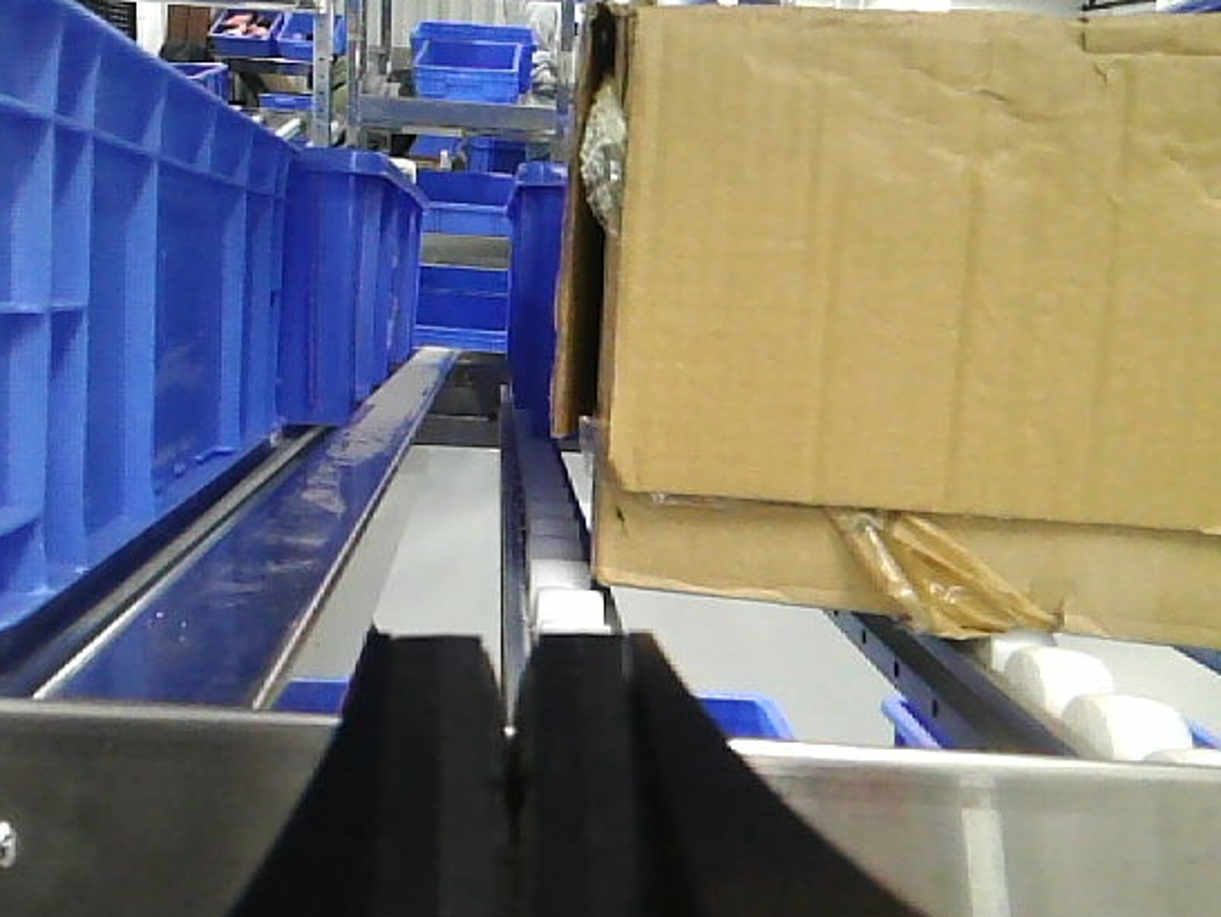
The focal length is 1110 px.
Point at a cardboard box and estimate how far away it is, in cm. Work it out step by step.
Pixel: (906, 276)
Edges: (886, 609), (899, 14)
Size in pixels = sqrt((899 - 886)**2 + (609 - 14)**2) = 595 px
True size ~ 18.8 cm
Depth = focal length * true size / size in pixels = 1110 * 18.8 / 595 = 35.1 cm
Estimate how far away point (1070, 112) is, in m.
0.342
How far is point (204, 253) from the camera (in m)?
0.452
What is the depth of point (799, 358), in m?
0.357
